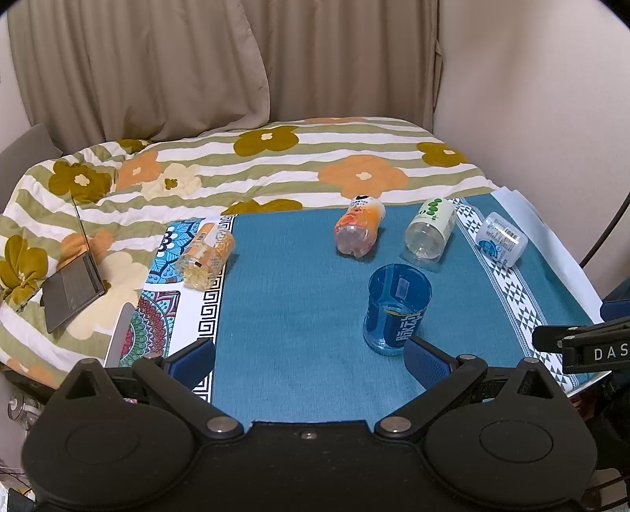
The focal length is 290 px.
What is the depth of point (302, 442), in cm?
5.7
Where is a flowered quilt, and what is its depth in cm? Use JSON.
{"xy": [130, 189], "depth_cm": 97.0}
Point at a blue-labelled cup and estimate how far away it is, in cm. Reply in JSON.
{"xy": [399, 288], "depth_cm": 31.9}
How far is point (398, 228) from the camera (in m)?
0.463
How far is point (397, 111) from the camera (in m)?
1.388
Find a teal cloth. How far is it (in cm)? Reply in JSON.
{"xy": [294, 358], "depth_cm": 32.3}
